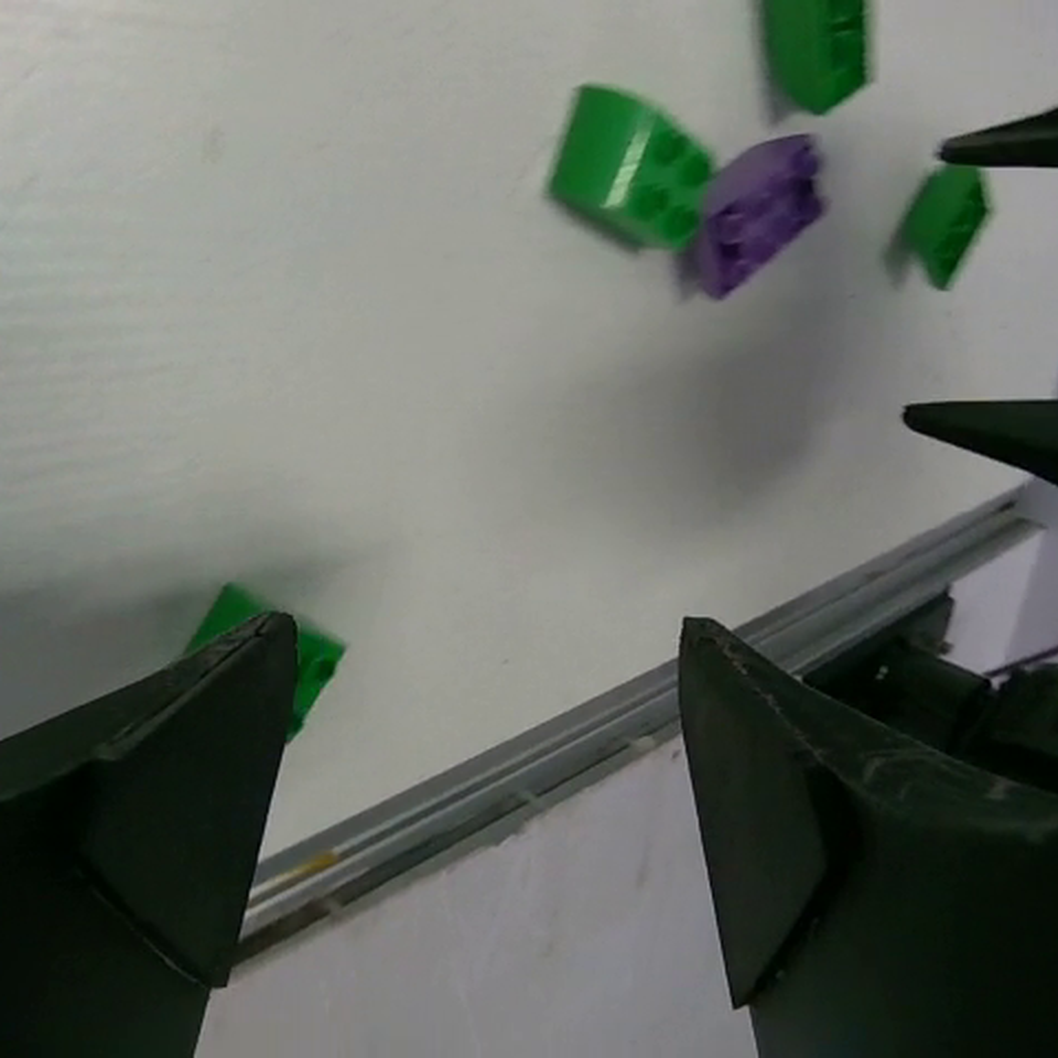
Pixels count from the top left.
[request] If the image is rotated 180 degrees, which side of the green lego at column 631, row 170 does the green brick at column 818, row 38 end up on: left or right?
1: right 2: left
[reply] 2
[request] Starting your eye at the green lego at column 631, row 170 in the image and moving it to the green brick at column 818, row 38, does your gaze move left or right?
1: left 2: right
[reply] 2
